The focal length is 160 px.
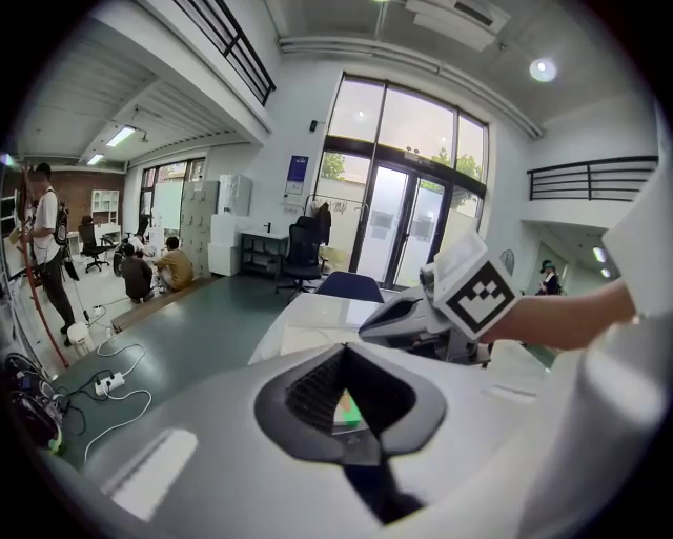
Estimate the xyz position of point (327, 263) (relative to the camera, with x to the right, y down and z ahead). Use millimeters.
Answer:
(-231, -70, 2987)

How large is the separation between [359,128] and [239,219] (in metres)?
2.659

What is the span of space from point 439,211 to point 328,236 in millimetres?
2204

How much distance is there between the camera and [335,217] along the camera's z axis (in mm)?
2739

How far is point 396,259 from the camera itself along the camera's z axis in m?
2.940

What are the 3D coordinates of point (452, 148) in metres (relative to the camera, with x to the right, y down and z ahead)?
(2.268, -2.383, 2.325)

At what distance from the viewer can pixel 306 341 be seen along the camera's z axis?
34.1 cm

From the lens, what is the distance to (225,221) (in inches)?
83.00

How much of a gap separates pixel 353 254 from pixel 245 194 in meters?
2.189

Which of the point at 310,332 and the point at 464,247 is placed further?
the point at 310,332

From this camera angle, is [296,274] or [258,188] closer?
[296,274]

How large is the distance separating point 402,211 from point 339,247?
1.365 m

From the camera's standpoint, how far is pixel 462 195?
257.5 cm

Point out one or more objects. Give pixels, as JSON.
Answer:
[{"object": "green package", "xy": [347, 408]}]

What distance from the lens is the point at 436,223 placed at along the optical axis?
2758mm

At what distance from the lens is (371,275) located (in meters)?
3.063

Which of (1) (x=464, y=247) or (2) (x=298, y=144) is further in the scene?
(2) (x=298, y=144)

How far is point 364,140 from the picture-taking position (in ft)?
7.865
